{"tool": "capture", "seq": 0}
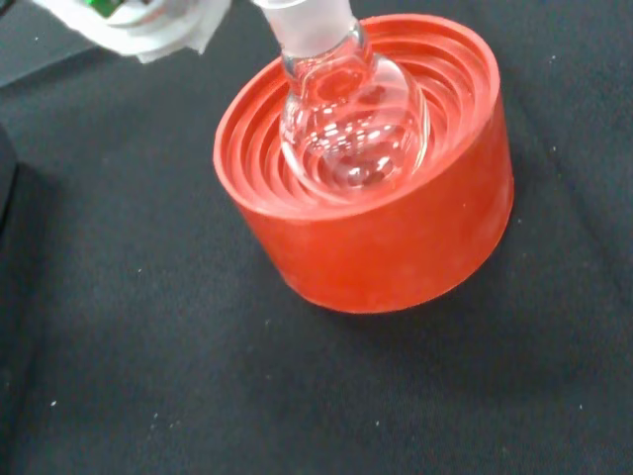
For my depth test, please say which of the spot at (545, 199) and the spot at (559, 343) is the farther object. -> Between the spot at (545, 199) and the spot at (559, 343), the one lying at greater depth is the spot at (545, 199).
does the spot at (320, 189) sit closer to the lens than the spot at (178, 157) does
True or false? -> True
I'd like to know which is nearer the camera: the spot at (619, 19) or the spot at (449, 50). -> In the depth comparison of the spot at (619, 19) and the spot at (449, 50), the closer one is the spot at (449, 50).
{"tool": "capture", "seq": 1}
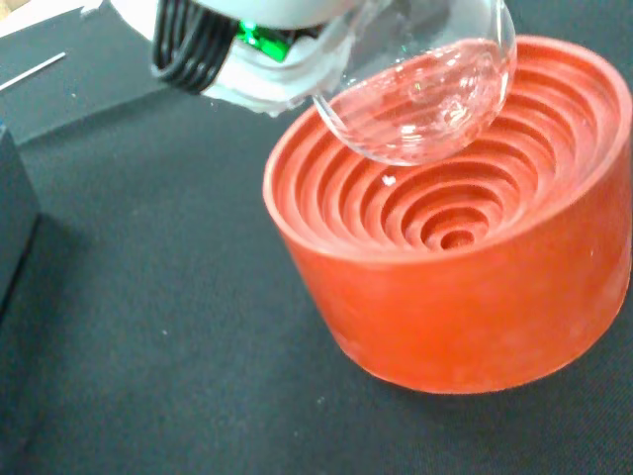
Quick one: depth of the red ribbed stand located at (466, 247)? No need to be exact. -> The photo places the red ribbed stand located at (466, 247) at a depth of 125 millimeters.
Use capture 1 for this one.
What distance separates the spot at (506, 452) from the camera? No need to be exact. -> The estimated depth of the spot at (506, 452) from the camera is 143 millimeters.
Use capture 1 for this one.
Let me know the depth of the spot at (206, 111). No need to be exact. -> The distance between the camera and the spot at (206, 111) comes out to 338 millimeters.
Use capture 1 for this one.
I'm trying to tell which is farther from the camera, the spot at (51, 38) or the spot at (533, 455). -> Of the two, the spot at (51, 38) and the spot at (533, 455), the farther is the spot at (51, 38).
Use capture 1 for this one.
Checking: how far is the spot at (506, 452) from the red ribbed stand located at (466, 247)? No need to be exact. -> Taking depth into account, the spot at (506, 452) and the red ribbed stand located at (466, 247) are 53 millimeters apart.
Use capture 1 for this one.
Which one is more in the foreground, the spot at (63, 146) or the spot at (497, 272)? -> Between the spot at (63, 146) and the spot at (497, 272), the one more in the foreground is the spot at (497, 272).
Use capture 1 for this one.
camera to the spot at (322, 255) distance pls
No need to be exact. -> From where the picture was taken, the spot at (322, 255) is about 140 millimeters away.
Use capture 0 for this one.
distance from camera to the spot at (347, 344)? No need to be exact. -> The spot at (347, 344) appears at a camera distance of 196 millimeters.
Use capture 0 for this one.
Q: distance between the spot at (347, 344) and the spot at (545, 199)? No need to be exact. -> distance from the spot at (347, 344) to the spot at (545, 199) is roughly 83 millimeters
